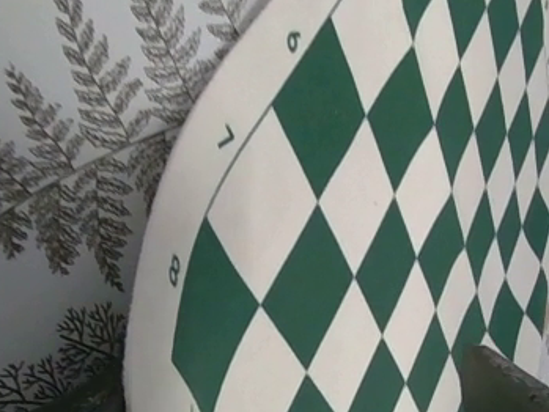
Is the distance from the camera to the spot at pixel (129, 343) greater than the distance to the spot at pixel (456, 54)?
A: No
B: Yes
A

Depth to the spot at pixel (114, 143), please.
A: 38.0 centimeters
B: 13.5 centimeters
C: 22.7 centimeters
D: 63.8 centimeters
B

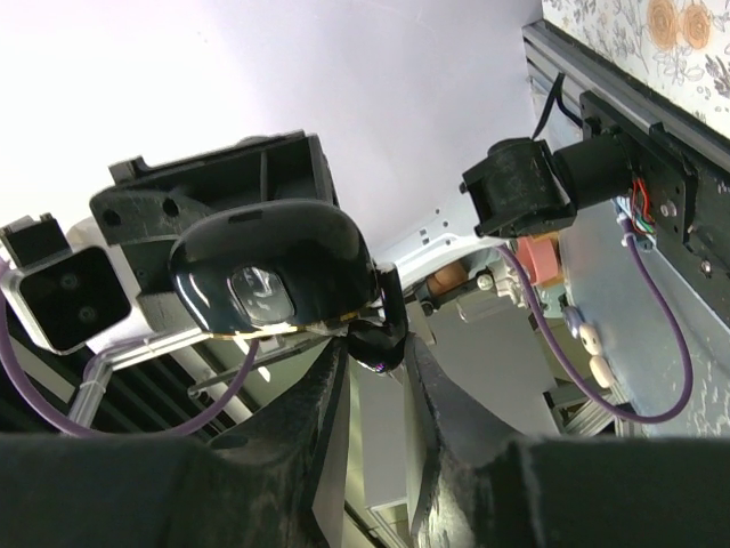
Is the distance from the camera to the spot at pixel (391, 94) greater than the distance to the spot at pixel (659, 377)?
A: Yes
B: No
A

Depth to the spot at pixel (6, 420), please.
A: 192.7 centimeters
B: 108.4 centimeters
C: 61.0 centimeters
A

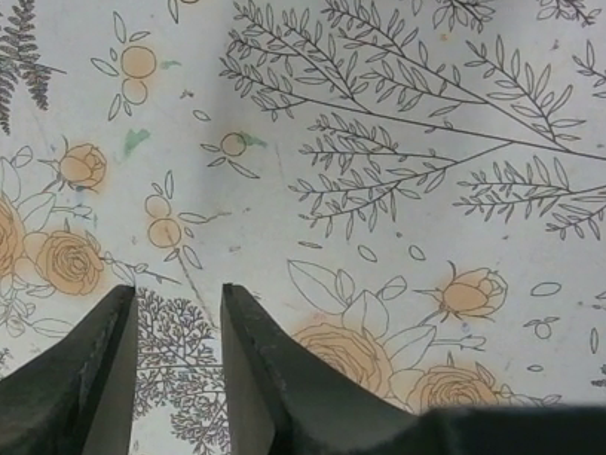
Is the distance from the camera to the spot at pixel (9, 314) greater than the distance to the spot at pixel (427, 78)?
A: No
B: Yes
B

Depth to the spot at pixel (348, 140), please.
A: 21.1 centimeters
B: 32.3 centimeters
A

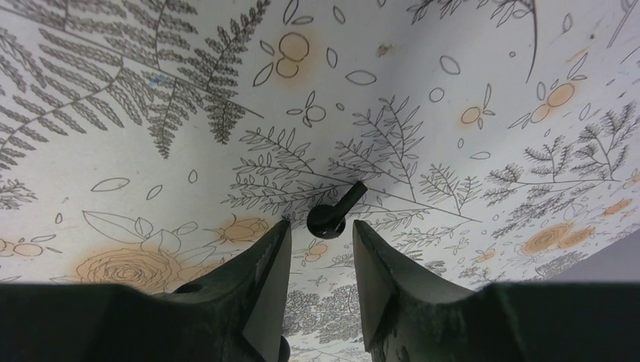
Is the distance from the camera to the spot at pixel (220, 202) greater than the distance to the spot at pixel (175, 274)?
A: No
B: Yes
A

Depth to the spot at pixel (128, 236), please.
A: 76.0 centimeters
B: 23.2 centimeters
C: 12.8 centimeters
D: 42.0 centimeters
C

